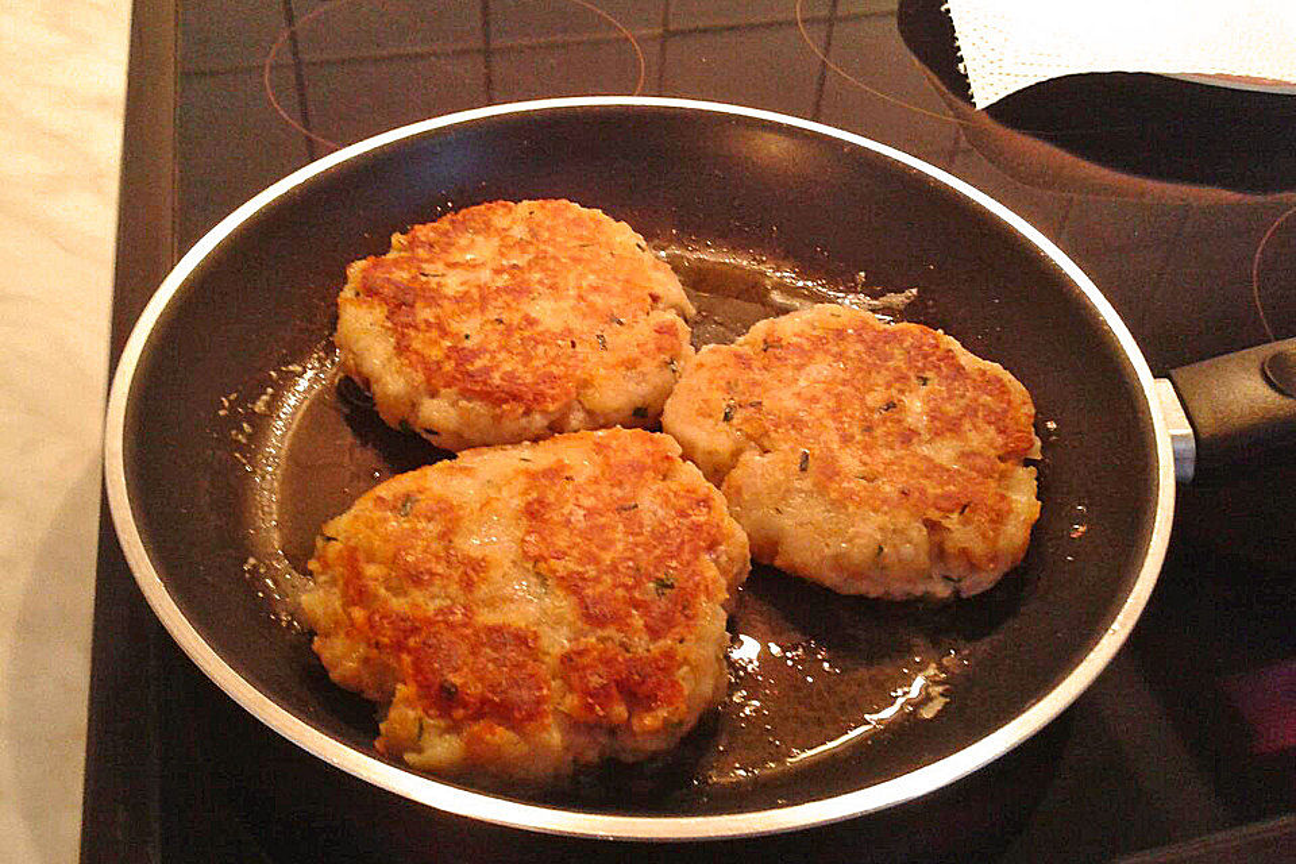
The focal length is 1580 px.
> Width of the fried cheese dumpling patty at (533, 604) please. Tell me briefly.
I'd estimate 11.3 centimeters.
> Give the true size of the pan rim along its longest axis. Tell me briefly.
I'd say 24.6 centimeters.
> Tell which is farther away: the pan rim or the fried cheese dumpling patty at (533, 604). Tell me briefly.
The fried cheese dumpling patty.
